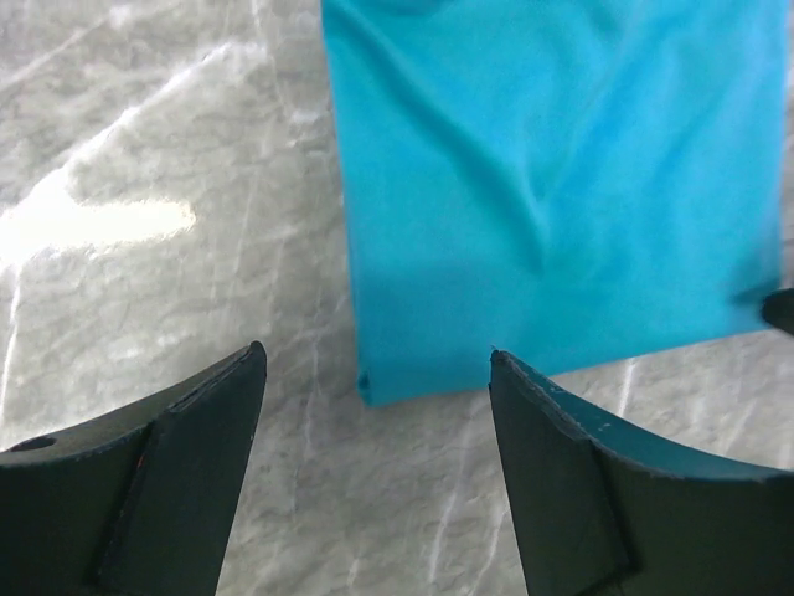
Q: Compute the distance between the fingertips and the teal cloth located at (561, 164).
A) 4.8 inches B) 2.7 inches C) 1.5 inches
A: A) 4.8 inches
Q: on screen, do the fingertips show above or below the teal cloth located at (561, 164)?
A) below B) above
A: A) below
